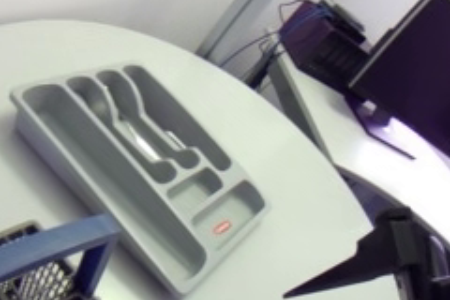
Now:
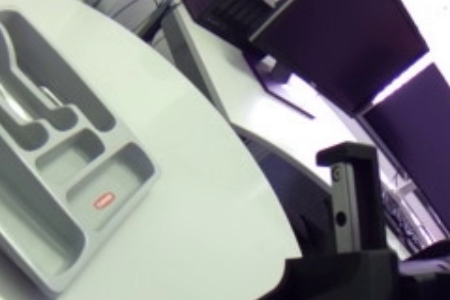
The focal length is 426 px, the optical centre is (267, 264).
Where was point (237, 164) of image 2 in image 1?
[341, 202]
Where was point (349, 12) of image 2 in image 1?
[439, 56]
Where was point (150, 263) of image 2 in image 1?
[260, 280]
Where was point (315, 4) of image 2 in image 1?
[407, 49]
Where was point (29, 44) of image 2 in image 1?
[154, 95]
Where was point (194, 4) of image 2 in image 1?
[296, 52]
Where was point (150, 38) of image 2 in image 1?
[257, 84]
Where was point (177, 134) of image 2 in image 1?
[285, 173]
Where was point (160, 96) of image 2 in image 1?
[269, 140]
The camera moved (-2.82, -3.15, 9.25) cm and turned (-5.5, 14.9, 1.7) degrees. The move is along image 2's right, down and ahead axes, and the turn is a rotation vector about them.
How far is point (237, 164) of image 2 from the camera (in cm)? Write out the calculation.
Same point in image 1: (341, 202)
Lens distortion: small
With the camera's turn undone = (341, 202) rotated by (5.5, -14.9, -1.7) degrees = (227, 160)
Parallax in x = 227 - 237 = -10 px
Pixels from centre = 227 - 267 = -40 px
Depth = (focal length · move right - pixels from centre · move ahead) / parallax = (426 · (-2.82) - (-40) · 9.25) / (-10) = (-1201.32 - (-370)) / (-10) = -831.32 / (-10) = 83.1 cm
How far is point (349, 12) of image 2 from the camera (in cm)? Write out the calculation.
Same point in image 1: (439, 56)
Lens distortion: too large to triangulate
Depth by eye ≈ 113.8 cm
